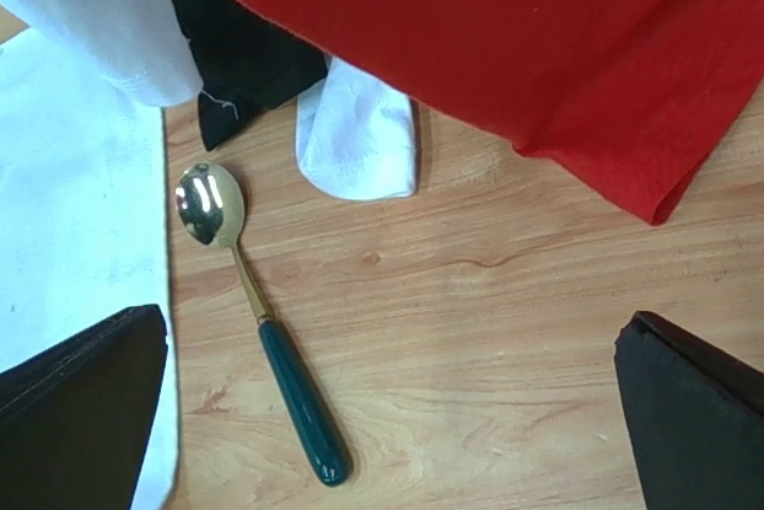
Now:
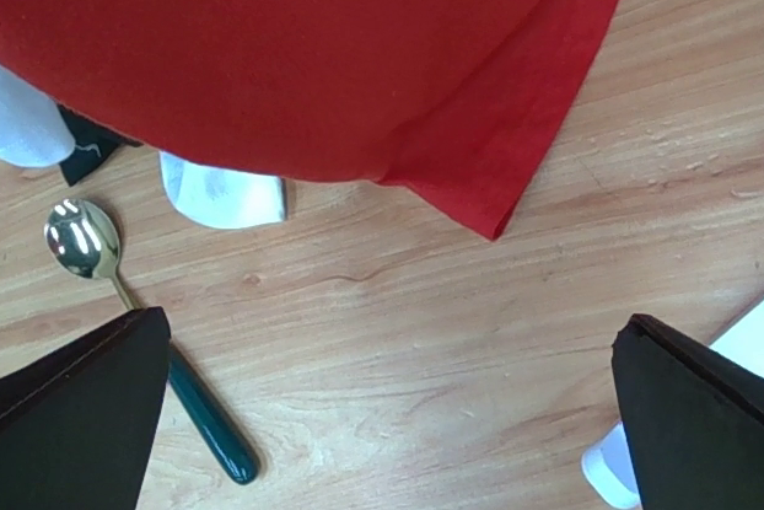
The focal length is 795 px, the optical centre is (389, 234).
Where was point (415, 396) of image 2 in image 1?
[540, 408]
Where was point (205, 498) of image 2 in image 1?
[290, 497]
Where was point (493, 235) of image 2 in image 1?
[654, 219]
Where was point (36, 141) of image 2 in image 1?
[160, 76]
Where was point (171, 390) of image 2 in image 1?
[272, 372]
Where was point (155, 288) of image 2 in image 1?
[272, 260]
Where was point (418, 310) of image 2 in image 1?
[553, 305]
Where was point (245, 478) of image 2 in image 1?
[333, 480]
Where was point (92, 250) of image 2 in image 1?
[216, 214]
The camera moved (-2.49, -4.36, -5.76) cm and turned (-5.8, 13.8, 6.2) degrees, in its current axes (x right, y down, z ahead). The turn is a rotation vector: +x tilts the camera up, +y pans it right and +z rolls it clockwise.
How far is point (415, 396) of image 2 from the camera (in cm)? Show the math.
In image 1: (540, 408)
Lens distortion: small
Without the rotation = (540, 408) rotated by (5.8, -13.8, -6.2) degrees = (359, 316)
Parallax in y = 316 − 396 = -80 px
Pixels from centre = 316 − 234 = 82 px
Depth = (focal length × move down − pixels from centre × move ahead) / parallax = (795 × (-4.36) − 82 × (-5.76)) / (-80) = (-3466.2 − (-472.32)) / (-80) = -2993.88 / (-80) = 37.4 cm
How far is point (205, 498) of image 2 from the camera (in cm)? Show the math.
In image 1: (290, 497)
Lens distortion: small
Without the rotation = (290, 497) rotated by (5.8, -13.8, -6.2) degrees = (118, 442)
Parallax in x = 118 − 205 = -87 px
Pixels from centre = 118 − 389 = -271 px
Depth = (focal length × move right − pixels from centre × move ahead) / parallax = (795 × (-2.49) − (-271) × (-5.76)) / (-87) = (-1979.55 − 1560.96) / (-87) = -3540.51 / (-87) = 40.7 cm
